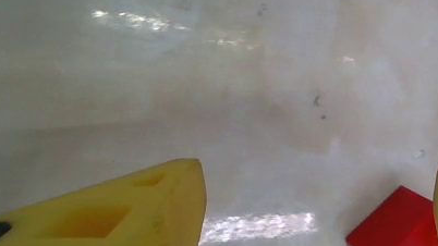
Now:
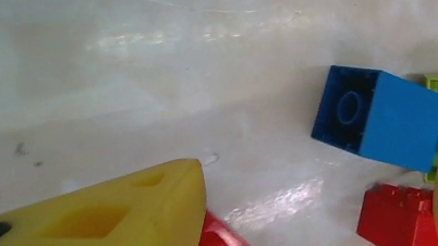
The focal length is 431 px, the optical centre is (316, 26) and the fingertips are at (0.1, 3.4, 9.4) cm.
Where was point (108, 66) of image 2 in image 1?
[382, 52]
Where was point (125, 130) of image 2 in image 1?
[378, 109]
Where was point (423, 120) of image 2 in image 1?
out of view
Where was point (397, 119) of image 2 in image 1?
out of view
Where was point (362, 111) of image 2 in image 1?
out of view
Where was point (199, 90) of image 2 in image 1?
[427, 93]
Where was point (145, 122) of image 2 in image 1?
[391, 107]
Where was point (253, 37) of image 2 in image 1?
out of view
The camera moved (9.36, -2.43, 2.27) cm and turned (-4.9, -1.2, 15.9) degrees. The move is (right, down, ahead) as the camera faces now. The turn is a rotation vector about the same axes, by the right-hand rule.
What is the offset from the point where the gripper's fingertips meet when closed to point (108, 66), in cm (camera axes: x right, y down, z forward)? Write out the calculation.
In image 1: (382, 52)
Lens distortion: small
Without the rotation = (382, 52) rotated by (4.9, 1.2, -15.9) degrees = (391, -5)
Parallax in x = 391 - 108 = 283 px
Pixels from centre = 391 - 316 = 75 px
Depth = (focal length * move right - pixels from centre * move ahead) / parallax = (431 * 9.36 - 75 * 2.27) / 283 = (4034.16 - 170.25) / 283 = 3863.91 / 283 = 13.7 cm
Right of the camera = (x - centre x) * depth / focal length = (108 - 316) * 13.7 / 431 = -6.6 cm
Down from the camera = (y - centre y) * depth / focal length = (66 - 26) * 13.7 / 431 = 1.3 cm
From the fingertips = (right, down, depth) - fingertips = (-6.6, 1.3, 13.7) - (0.1, 3.4, 9.4) = (-6.7, -2.1, 4.3) cm
Would the fingertips close on that exact spot? no
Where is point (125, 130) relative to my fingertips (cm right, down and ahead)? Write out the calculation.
In image 1: (378, 109)
Lens distortion: small
Without the rotation = (378, 109) rotated by (4.9, 1.2, -15.9) degrees = (402, 51)
Parallax in x = 402 - 125 = 277 px
Pixels from centre = 402 - 316 = 86 px
Depth = (focal length * move right - pixels from centre * move ahead) / parallax = (431 * 9.36 - 86 * 2.27) / 277 = (4034.16 - 195.22) / 277 = 3838.94 / 277 = 13.9 cm
Right of the camera = (x - centre x) * depth / focal length = (125 - 316) * 13.9 / 431 = -6.2 cm
Down from the camera = (y - centre y) * depth / focal length = (130 - 26) * 13.9 / 431 = 3.4 cm
From the fingertips = (right, down, depth) - fingertips = (-6.2, 3.4, 13.9) - (0.1, 3.4, 9.4) = (-6.3, 0.0, 4.5) cm
Would the fingertips close on that exact spot? no
